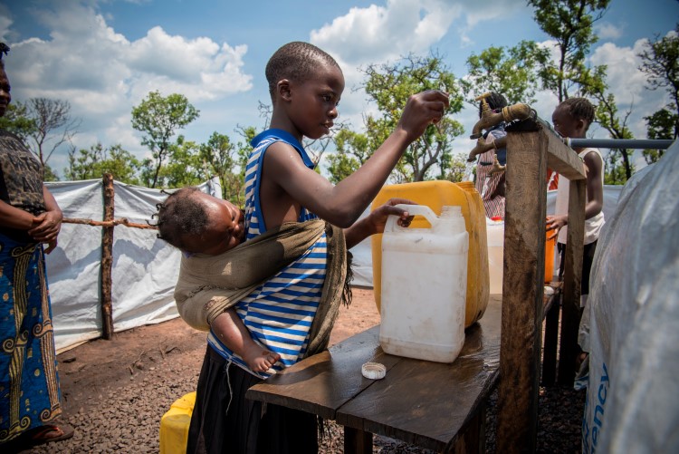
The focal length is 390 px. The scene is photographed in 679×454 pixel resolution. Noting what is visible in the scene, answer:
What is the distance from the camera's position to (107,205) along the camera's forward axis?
4391mm

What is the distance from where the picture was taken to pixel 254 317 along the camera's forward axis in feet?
4.03

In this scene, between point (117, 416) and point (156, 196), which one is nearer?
point (117, 416)

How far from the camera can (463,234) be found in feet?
3.87

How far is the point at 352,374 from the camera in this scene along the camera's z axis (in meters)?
1.10

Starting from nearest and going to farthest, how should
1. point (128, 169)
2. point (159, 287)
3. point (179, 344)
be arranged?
point (179, 344)
point (159, 287)
point (128, 169)

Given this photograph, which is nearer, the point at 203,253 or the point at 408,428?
the point at 408,428

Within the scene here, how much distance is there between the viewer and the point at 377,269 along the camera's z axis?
1663mm

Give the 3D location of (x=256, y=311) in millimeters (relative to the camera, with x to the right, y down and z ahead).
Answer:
(-260, 264, 1236)

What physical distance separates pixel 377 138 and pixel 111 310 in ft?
50.5

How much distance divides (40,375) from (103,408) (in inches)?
35.2

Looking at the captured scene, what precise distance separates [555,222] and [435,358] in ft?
5.31

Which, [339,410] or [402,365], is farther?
[402,365]

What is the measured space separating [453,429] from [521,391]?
345 mm

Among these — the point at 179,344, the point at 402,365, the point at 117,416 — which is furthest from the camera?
the point at 179,344

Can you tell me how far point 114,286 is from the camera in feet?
15.2

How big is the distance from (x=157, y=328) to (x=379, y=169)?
4.77 m

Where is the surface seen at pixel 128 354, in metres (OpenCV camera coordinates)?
(-2.17, 1.31, 4.05)

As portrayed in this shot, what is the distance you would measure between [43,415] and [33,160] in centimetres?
152

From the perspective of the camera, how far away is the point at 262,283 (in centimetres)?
127

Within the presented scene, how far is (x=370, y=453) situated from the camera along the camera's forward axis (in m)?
1.57

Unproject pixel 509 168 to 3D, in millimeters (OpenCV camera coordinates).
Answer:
(431, -149, 1001)

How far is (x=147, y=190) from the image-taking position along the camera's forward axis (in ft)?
15.9
